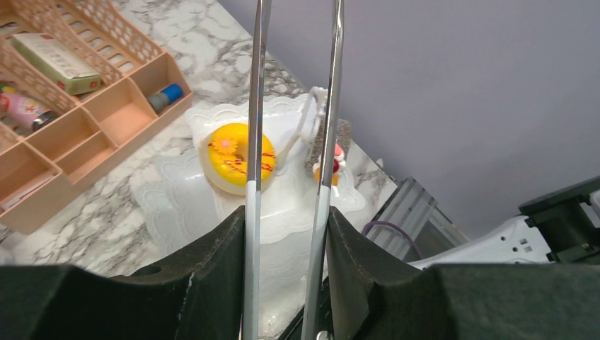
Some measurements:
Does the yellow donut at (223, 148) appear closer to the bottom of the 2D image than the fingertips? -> No
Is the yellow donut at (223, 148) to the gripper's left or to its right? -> Left
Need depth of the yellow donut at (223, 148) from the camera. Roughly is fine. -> Roughly 255mm
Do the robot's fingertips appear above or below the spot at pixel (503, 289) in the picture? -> Above
